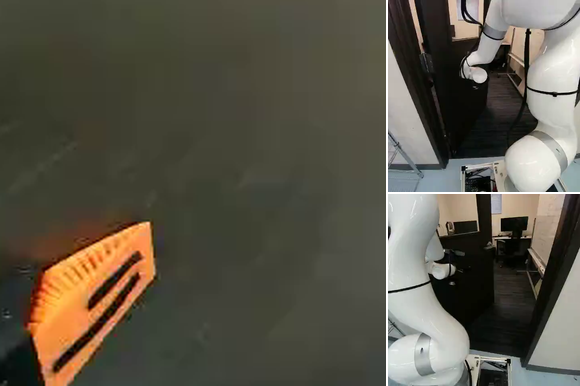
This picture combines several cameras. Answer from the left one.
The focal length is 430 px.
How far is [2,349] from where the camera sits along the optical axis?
0.430 feet

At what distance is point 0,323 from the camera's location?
138 mm

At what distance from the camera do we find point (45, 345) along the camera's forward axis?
0.141 metres

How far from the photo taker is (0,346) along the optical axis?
131 mm
